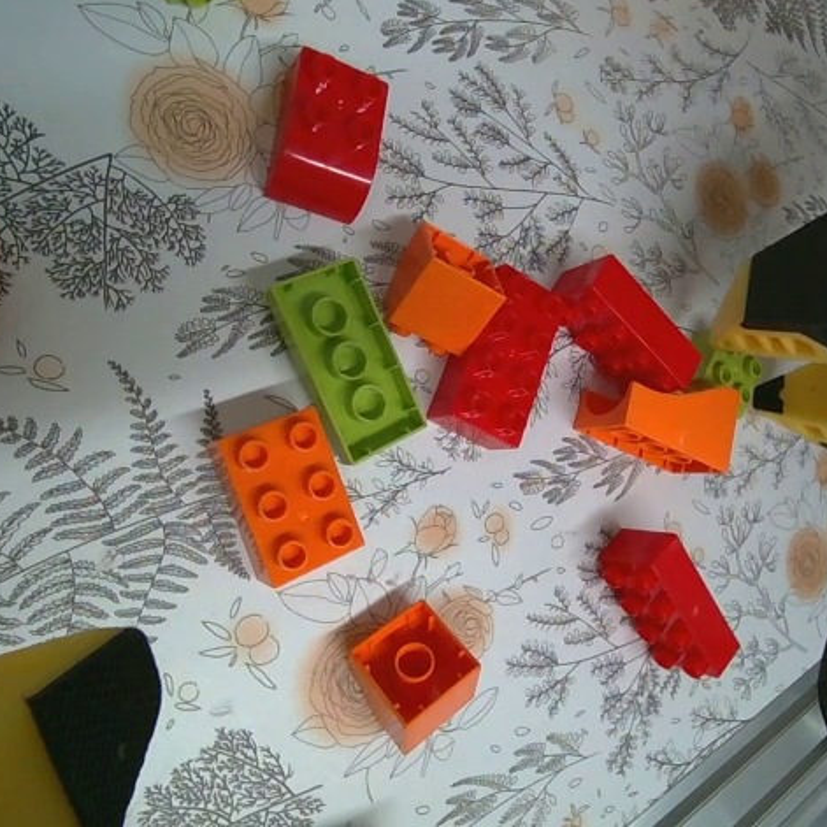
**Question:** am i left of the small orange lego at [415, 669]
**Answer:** no

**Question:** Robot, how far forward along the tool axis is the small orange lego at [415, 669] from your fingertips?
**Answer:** 95mm

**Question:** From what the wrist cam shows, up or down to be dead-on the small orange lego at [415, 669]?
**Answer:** down

